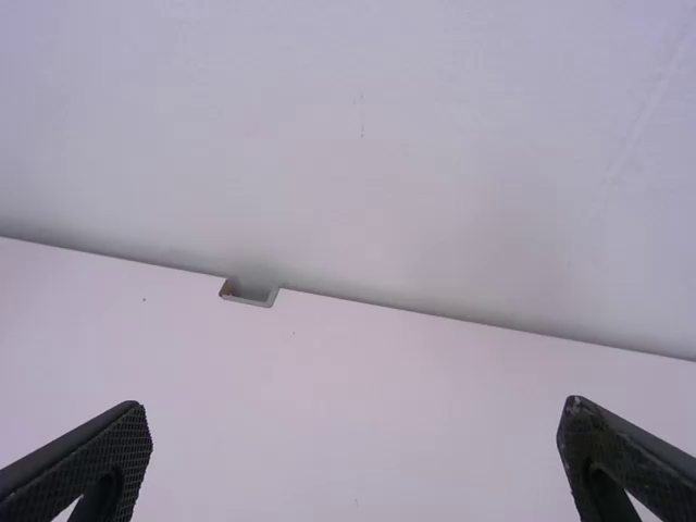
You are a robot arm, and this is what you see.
The surface at (464, 255) sits deeper in the scene than the surface at (533, 462), by 6.8 cm.
The z-distance from the camera to the surface at (680, 384) is 42.9 cm.
The surface at (389, 449) lies at a distance from the surface at (464, 255) of about 20.1 cm.
